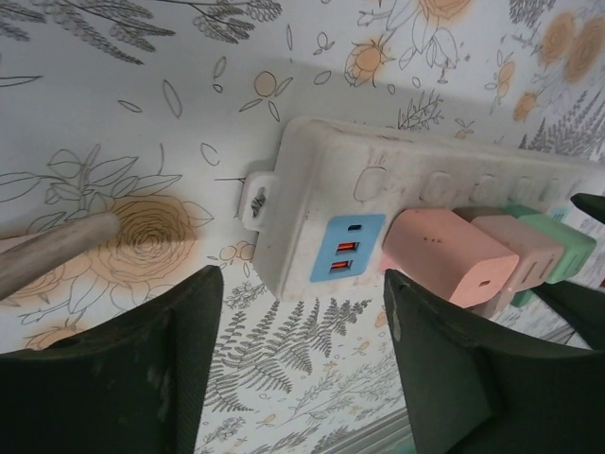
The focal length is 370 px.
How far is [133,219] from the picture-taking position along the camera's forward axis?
140 millimetres

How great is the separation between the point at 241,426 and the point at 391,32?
257mm

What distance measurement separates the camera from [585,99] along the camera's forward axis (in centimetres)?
27.4

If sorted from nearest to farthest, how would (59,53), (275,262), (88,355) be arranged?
(88,355) < (59,53) < (275,262)

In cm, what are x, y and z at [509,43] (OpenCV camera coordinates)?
(11.5, -10.0, 19.9)

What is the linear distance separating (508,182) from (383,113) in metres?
0.088

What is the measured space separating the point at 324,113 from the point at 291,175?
0.035m

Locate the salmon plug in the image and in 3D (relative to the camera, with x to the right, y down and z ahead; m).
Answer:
(444,255), at (0.058, 0.011, 0.147)

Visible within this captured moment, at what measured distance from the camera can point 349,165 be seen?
5.53 inches

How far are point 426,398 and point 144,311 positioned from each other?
77 millimetres

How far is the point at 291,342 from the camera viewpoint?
237mm

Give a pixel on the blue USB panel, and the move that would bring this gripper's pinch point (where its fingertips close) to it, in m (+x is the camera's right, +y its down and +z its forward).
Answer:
[346,258], offset (0.020, -0.005, 0.019)

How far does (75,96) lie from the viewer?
11.1 centimetres

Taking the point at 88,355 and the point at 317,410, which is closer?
the point at 88,355

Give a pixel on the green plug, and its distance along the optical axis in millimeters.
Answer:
[576,250], 192 millimeters

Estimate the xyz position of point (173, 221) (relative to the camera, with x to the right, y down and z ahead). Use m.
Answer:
(-0.051, -0.002, 0.149)

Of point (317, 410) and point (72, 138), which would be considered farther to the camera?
point (317, 410)

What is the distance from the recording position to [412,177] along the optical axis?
16.3cm

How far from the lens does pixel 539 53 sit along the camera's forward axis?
21.6 centimetres

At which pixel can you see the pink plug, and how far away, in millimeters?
(515, 247), 166 millimeters

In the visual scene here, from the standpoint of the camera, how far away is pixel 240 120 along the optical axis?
0.466 feet
